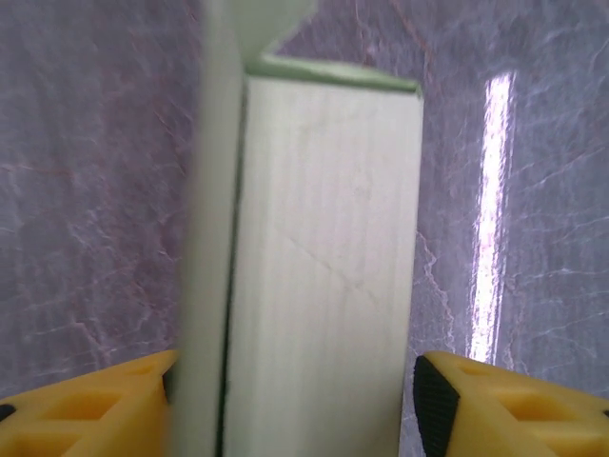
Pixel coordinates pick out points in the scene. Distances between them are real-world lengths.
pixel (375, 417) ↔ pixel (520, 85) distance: 17.0cm.
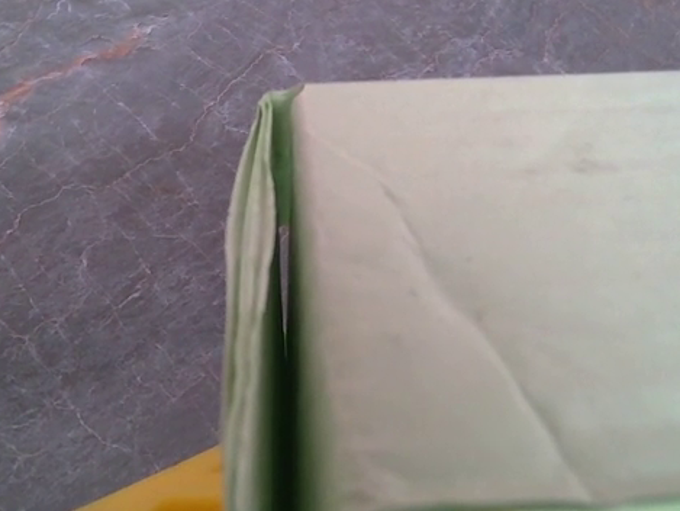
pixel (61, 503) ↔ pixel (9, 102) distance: 13.9cm.
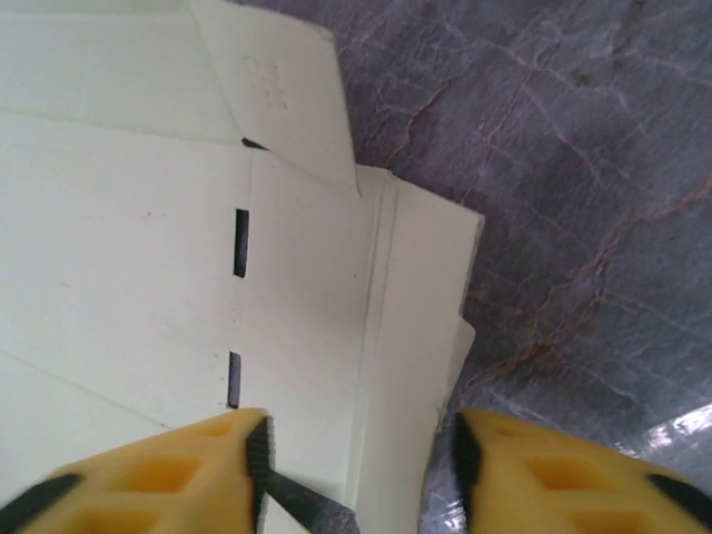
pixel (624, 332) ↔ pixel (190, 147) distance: 12.3cm.
